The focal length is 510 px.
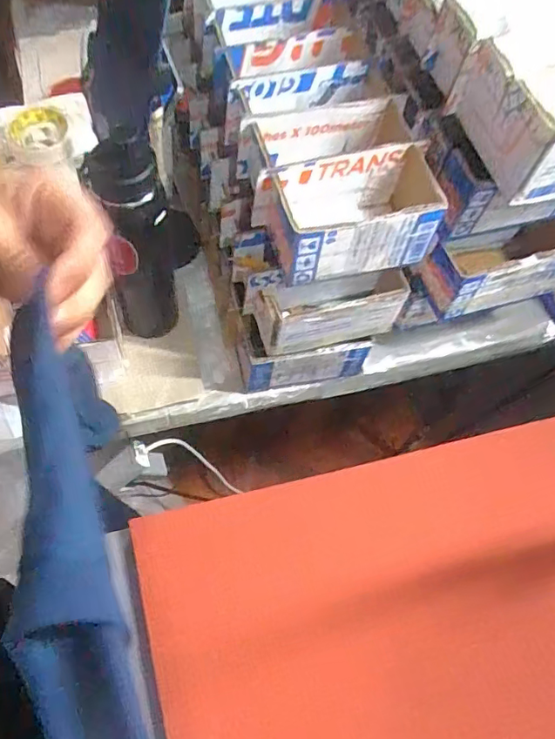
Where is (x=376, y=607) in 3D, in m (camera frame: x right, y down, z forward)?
(0.085, 0.217, 0.439)

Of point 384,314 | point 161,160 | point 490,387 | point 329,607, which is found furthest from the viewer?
point 490,387

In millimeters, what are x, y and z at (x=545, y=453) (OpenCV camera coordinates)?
(251, 93, 531)

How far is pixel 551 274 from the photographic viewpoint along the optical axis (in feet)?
2.235

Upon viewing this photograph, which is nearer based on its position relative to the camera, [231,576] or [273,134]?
[231,576]

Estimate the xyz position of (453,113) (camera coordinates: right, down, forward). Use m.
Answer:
(0.170, -0.246, 0.619)

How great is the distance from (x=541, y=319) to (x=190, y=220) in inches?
21.08

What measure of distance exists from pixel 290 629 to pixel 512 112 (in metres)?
0.502

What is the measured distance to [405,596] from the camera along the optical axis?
0.446 meters

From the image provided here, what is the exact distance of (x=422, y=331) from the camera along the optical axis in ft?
2.559

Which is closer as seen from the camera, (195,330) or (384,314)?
(384,314)

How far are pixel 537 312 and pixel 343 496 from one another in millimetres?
454

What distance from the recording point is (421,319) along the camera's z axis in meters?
0.782

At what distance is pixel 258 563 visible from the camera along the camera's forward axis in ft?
1.510

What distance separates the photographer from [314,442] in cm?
101.7

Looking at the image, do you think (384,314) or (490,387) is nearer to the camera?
(384,314)

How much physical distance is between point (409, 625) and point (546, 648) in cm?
11.3

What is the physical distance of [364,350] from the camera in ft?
2.204

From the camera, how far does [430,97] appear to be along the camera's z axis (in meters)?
0.635

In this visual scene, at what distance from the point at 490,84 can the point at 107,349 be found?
470mm

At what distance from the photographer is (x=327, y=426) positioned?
101.7 cm

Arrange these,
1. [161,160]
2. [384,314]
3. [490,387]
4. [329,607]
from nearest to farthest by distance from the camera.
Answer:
[329,607], [384,314], [161,160], [490,387]

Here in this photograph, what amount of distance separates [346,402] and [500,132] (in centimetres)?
53.2
